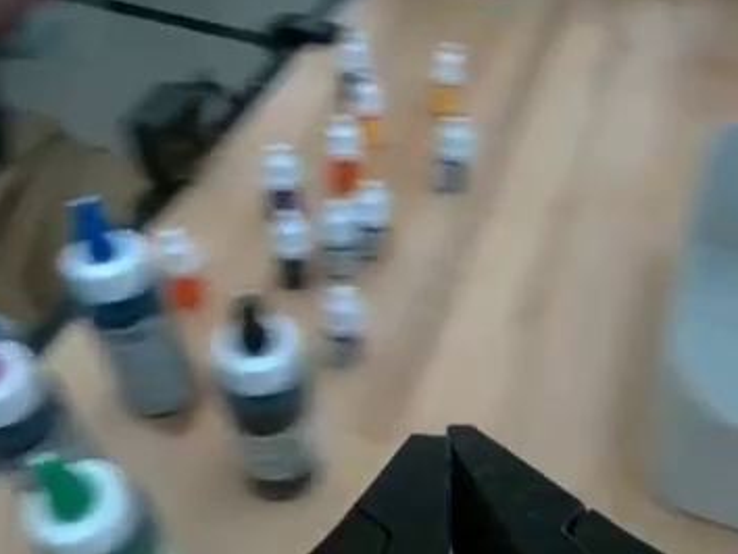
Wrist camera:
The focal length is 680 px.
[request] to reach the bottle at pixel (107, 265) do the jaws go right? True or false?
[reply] false
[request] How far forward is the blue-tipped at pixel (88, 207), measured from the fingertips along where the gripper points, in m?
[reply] 0.145 m
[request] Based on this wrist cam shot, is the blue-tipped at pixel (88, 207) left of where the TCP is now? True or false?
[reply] true
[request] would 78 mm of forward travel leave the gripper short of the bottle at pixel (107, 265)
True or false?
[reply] true
